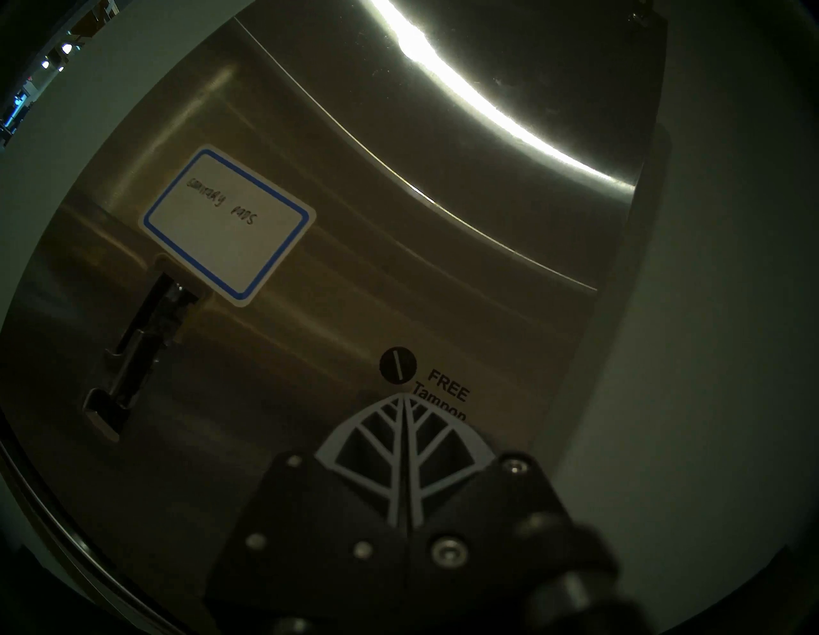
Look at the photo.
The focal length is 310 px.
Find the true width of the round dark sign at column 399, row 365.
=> 1.9 centimetres
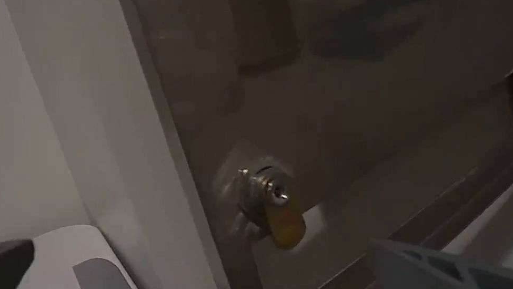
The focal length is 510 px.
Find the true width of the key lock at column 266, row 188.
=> 2.1 centimetres
